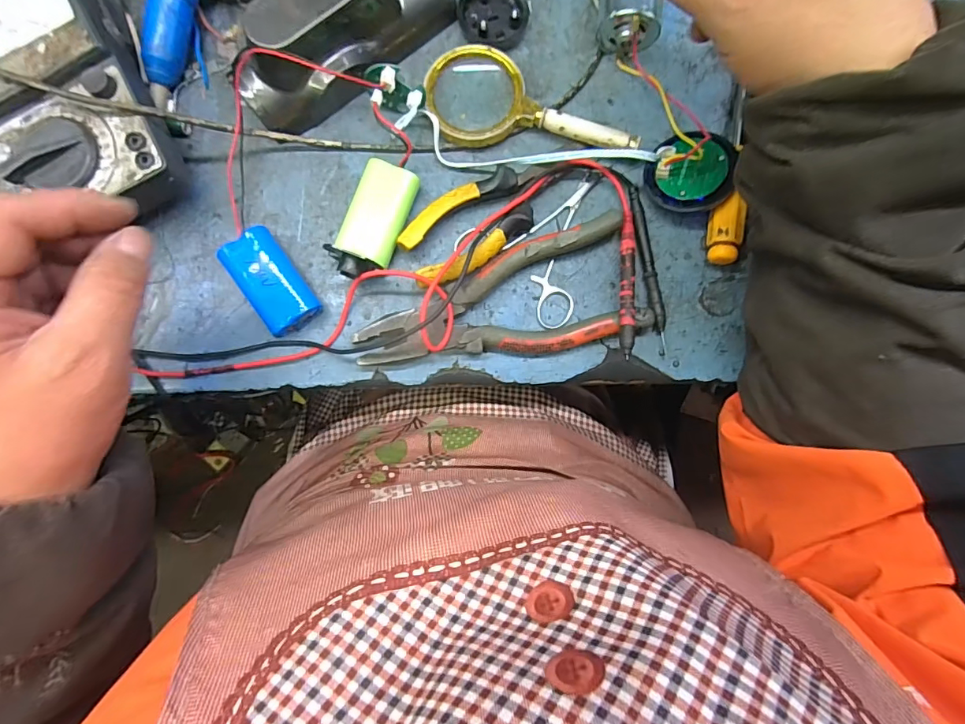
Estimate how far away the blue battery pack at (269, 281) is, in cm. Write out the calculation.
Edge pixels: (238, 237), (302, 325)
True span parallel to the image plane ≈ 7.2 cm
Span in the image = √((302 - 238)² + (325 - 237)²) = 109 px
Focal length ≈ 480 px
Depth = focal length · true span / span in the image = 480 · 7.2 / 109 = 31.7 cm
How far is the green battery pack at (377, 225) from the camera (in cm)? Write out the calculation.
Edge pixels: (403, 167), (348, 277)
True span parallel to the image plane ≈ 8.1 cm
Span in the image = √((403 - 348)² + (277 - 167)²) = 123 px
Depth = focal length · true span / span in the image = 480 · 8.1 / 123 = 31.6 cm
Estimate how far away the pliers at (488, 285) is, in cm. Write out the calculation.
Edge pixels: (358, 363), (620, 211)
True span parallel to the image plane ≈ 19.8 cm
Span in the image = √((620 - 358)² + (363 - 211)²) = 303 px
Depth = focal length · true span / span in the image = 480 · 19.8 / 303 = 31.4 cm
